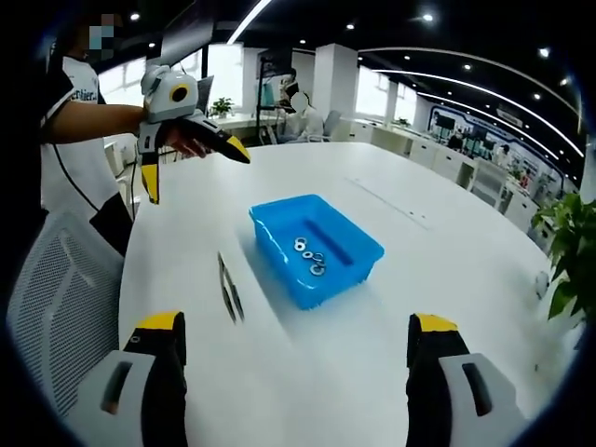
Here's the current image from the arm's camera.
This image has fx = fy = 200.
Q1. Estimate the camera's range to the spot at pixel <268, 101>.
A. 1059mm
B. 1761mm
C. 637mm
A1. B.

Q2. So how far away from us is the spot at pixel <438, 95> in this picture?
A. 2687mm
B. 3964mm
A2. B.

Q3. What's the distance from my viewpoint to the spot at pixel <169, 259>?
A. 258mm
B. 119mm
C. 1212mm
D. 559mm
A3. A.

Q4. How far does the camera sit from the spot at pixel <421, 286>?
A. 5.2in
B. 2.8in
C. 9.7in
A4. C.

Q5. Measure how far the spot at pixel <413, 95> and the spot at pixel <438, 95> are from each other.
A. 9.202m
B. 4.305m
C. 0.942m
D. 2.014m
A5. C.

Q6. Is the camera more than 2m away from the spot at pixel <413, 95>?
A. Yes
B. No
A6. A.

